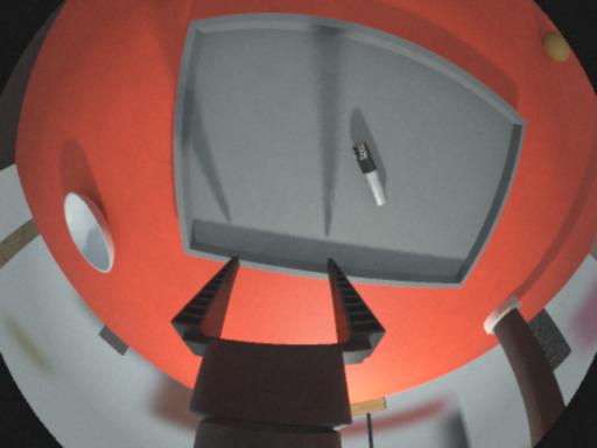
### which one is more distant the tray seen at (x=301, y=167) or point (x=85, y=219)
It would be point (x=85, y=219).

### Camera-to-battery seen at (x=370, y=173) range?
122 millimeters.

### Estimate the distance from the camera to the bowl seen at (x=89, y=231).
175 millimeters or so.

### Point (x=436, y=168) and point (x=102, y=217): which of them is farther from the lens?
Probably point (x=102, y=217).

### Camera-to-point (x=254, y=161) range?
I'd say 133 millimeters.

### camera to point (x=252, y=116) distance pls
It's about 118 millimeters away.

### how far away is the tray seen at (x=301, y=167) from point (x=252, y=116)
I'd say 49 millimeters.

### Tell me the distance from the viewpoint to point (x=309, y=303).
Point (x=309, y=303) sits about 199 millimeters away.

